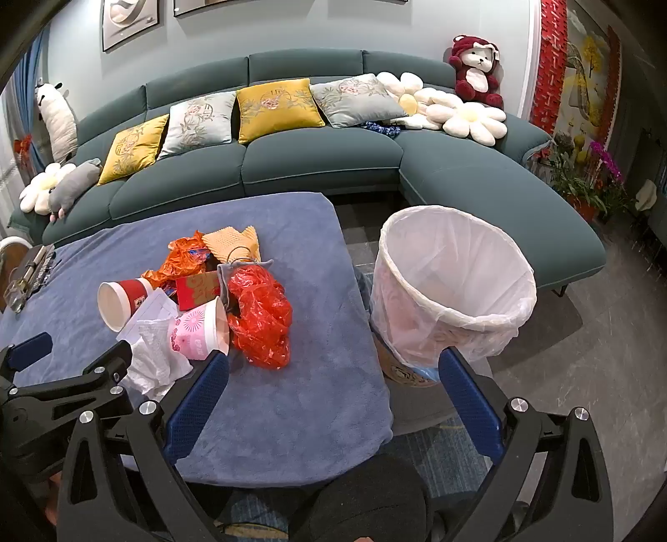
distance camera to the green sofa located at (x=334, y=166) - 999mm
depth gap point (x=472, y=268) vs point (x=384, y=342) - 64mm
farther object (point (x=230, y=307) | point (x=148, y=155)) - Point (x=148, y=155)
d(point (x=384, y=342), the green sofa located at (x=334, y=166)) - 844mm
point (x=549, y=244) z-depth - 582mm
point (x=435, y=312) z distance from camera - 257mm
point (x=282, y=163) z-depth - 961mm
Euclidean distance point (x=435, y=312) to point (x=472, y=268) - 245mm
